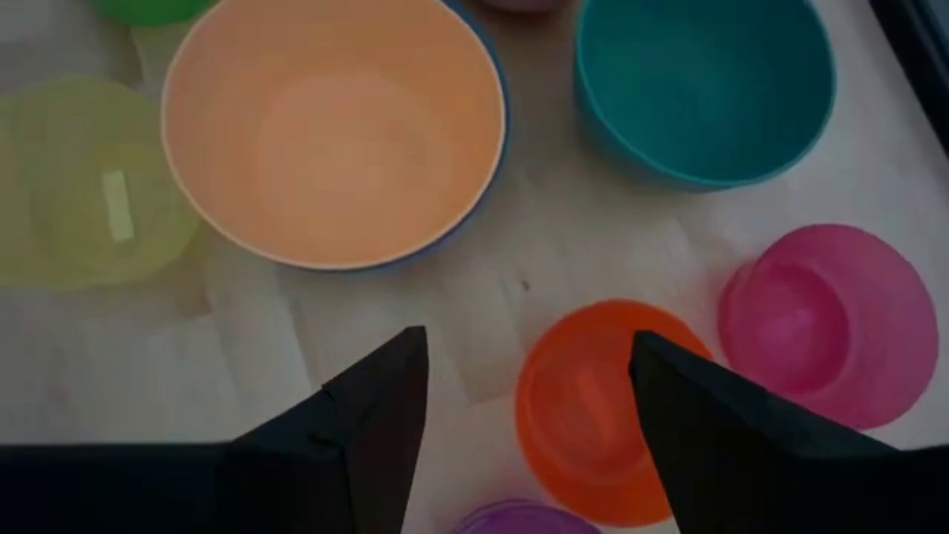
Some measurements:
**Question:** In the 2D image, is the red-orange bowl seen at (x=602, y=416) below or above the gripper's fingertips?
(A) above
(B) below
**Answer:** B

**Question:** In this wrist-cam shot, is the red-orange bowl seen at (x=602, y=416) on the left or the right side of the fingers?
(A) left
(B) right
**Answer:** B

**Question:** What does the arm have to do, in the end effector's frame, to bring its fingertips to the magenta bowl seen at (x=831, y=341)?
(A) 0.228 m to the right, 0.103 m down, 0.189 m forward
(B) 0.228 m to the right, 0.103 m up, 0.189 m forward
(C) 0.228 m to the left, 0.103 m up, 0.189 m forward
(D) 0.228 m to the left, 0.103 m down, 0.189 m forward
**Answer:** A

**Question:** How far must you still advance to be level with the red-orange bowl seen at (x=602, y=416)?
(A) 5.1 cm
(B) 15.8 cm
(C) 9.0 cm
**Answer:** B

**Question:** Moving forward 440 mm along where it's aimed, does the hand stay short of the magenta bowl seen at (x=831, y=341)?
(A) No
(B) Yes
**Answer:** A

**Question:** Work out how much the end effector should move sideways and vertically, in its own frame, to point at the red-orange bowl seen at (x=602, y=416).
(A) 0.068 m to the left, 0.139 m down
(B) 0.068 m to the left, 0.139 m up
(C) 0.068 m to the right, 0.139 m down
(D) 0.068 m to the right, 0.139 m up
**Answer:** C

